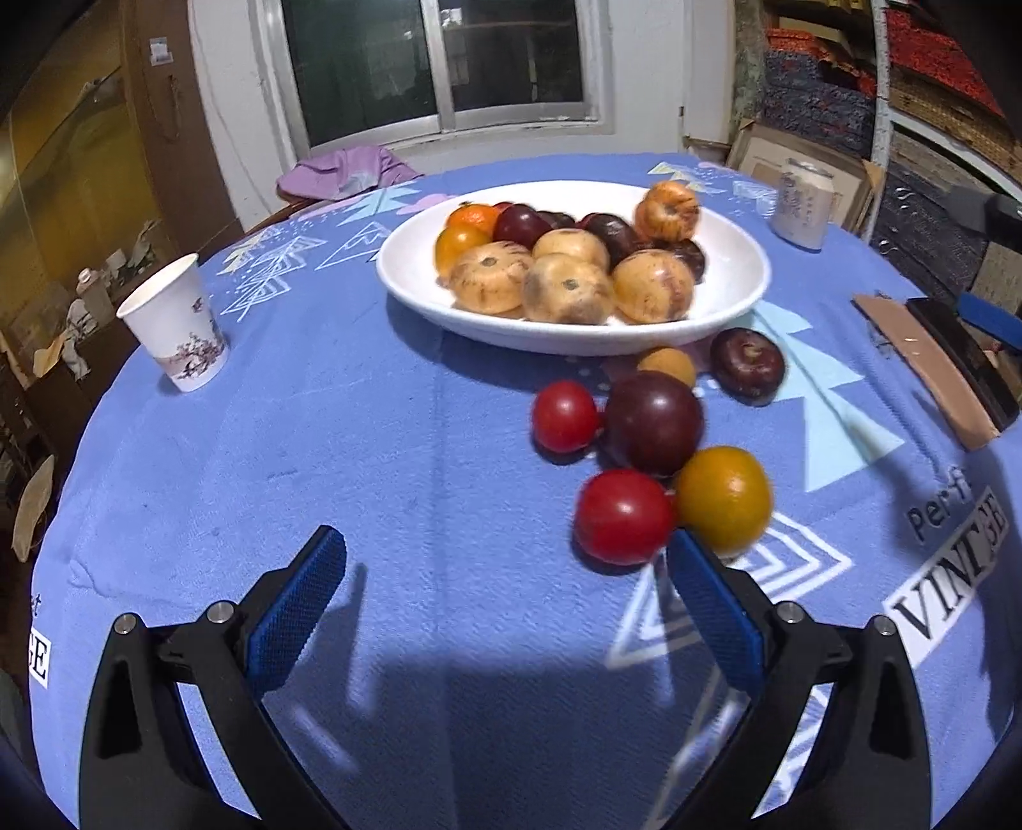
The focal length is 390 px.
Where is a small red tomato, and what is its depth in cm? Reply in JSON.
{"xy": [566, 415], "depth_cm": 14.3}
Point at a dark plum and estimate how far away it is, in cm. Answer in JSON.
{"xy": [655, 422], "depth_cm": 12.3}
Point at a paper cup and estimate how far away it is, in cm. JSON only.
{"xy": [176, 332], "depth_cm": 19.0}
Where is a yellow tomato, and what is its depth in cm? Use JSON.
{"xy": [725, 502], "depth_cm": 10.3}
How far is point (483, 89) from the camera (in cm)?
102.5
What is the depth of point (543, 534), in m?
0.135
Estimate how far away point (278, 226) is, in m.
0.459
